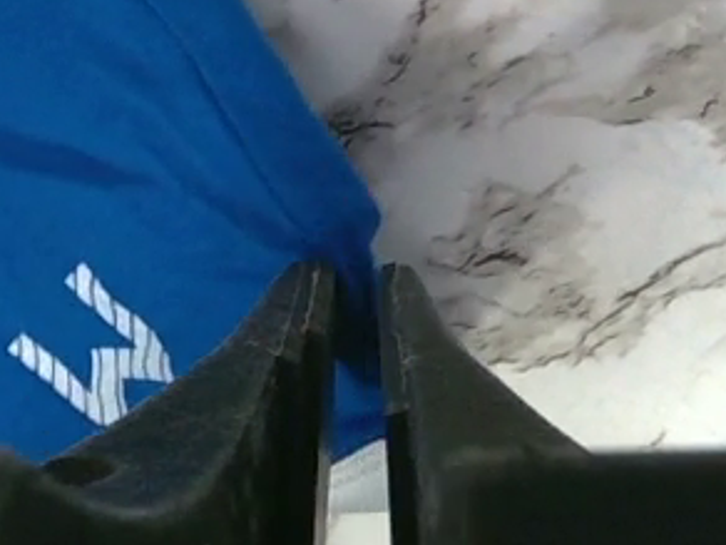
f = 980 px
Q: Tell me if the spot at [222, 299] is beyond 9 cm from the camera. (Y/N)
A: Y
